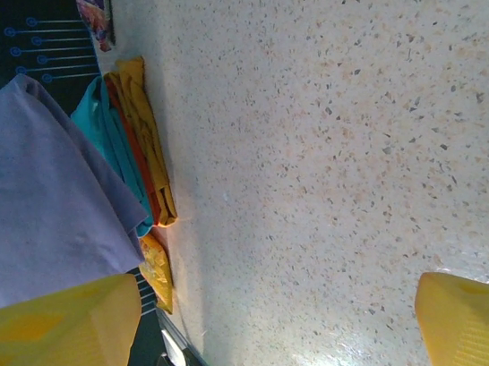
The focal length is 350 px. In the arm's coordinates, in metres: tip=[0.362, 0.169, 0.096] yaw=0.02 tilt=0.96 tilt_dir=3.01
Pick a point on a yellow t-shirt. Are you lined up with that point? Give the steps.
Yellow t-shirt: pixel (152, 135)
Going straight down, the gripper lands at: (452, 204)
Gap right in the picture ≈ -0.386 m
Gap up in the picture ≈ -0.051 m (as if seen from straight overhead; perspective puts the point's pixel above the landing spot)
Picture right, in the arm's axes = (cos(yaw), sin(yaw)) = (cos(0.02), sin(0.02)) = (1.000, 0.020)
Picture up, in the arm's axes = (-sin(yaw), cos(yaw)) = (-0.020, 1.000)
Move = gap right × picture right + gap up × picture up = -0.386 × (1.000, 0.020) + (-0.051) × (-0.020, 1.000) = (-0.385, -0.059) m
New position = tip + move = (0.362, 0.169) + (-0.385, -0.059) = (-0.023, 0.110) m
Distance to move = √((-0.385)² + (-0.059)²) = 0.389 m
Lined up (within 0.02 m)? 0.389 ≥ 0.02, so no
